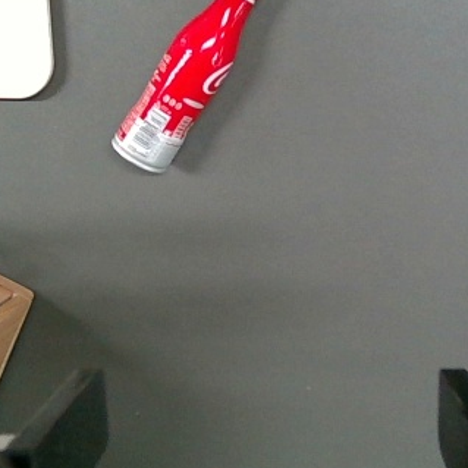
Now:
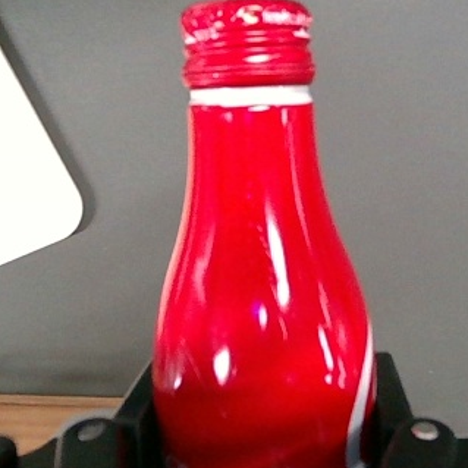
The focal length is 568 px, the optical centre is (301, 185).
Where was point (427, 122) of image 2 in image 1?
[404, 140]
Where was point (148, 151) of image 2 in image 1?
[133, 53]
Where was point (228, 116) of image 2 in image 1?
moved
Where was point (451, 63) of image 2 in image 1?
[449, 94]
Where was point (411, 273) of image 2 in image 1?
[329, 281]
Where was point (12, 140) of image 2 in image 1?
out of view
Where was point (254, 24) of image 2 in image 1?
moved
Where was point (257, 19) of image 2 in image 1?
moved
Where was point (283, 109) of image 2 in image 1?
moved
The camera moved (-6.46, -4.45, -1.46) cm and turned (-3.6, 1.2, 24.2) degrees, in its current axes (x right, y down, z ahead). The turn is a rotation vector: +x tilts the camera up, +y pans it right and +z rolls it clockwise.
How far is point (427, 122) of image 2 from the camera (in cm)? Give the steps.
In image 1: (404, 140)
Lens distortion: small
Corrected for the turn = (404, 140) rotated by (3.6, -1.2, -24.2) degrees = (358, 69)
Parallax in x = 358 − 427 = -69 px
Pixels from centre = 358 − 301 = 57 px
Depth = (focal length × move right − pixels from centre × move ahead) ÷ parallax = (568 × (-6.46) − 57 × (-1.46)) ÷ (-69) = (-3669.28 − (-83.22)) ÷ (-69) = -3586.06 ÷ (-69) = 52.0 cm
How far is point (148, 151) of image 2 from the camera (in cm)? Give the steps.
In image 1: (133, 53)
Lens distortion: small
Corrected for the turn = (133, 53) rotated by (3.6, -1.2, -24.2) degrees = (70, 100)
Parallax in x = 70 − 148 = -78 px
Pixels from centre = 70 − 301 = -231 px
Depth = (focal length × move right − pixels from centre × move ahead) ÷ parallax = (568 × (-6.46) − (-231) × (-1.46)) ÷ (-78) = (-3669.28 − 337.26) ÷ (-78) = -4006.54 ÷ (-78) = 51.4 cm
